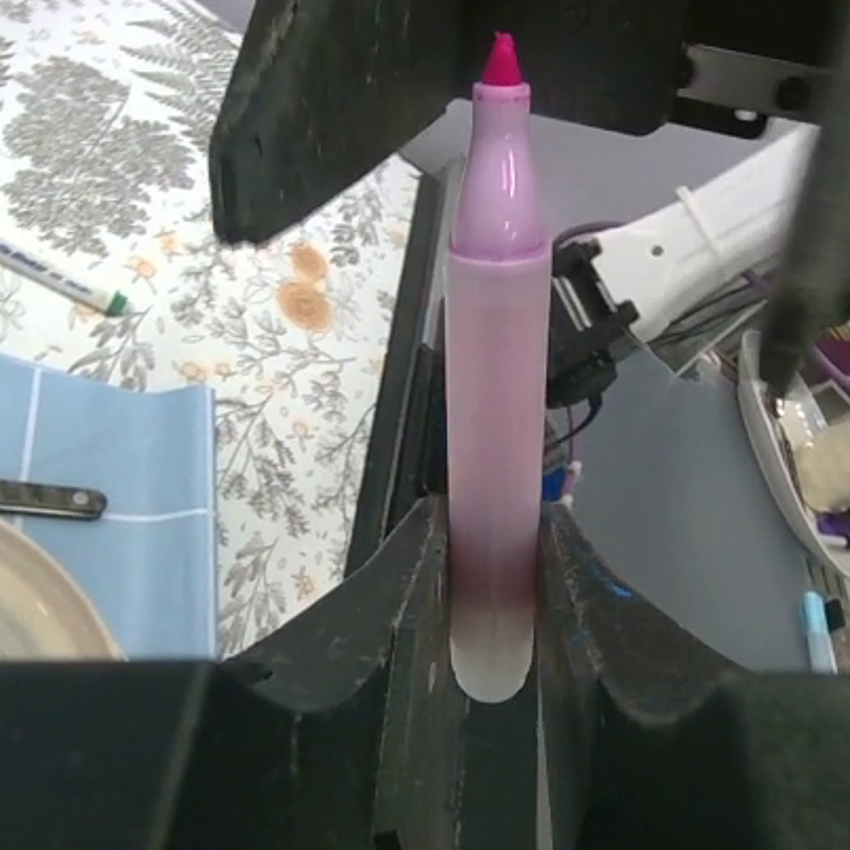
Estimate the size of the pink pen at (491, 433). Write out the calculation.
Actual size ~ 10.1 cm
Opposite edges: (480, 699), (509, 37)
Size in pixels = sqrt((509 - 480)**2 + (699 - 37)**2) = 663 px
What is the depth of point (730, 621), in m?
0.70
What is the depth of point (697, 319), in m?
0.86
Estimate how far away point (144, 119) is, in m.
0.52
